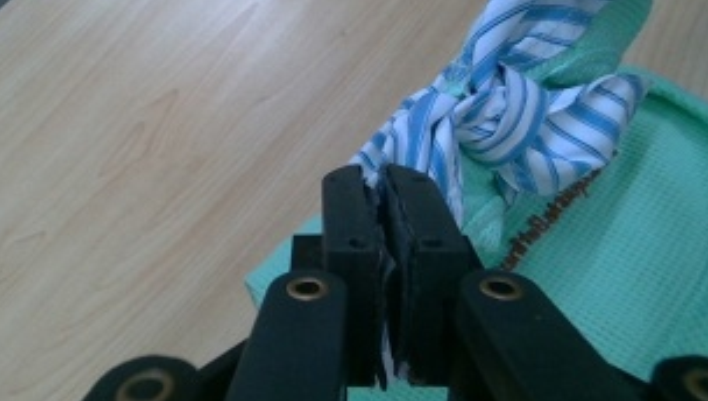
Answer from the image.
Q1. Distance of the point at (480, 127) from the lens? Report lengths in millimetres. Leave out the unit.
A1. 123

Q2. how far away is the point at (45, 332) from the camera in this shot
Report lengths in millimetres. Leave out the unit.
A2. 216

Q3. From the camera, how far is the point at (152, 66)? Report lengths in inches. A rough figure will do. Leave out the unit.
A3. 11

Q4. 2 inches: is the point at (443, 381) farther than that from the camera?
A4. yep

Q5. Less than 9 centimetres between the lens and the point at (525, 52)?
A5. nope

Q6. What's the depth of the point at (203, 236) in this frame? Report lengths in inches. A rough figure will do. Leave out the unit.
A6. 9

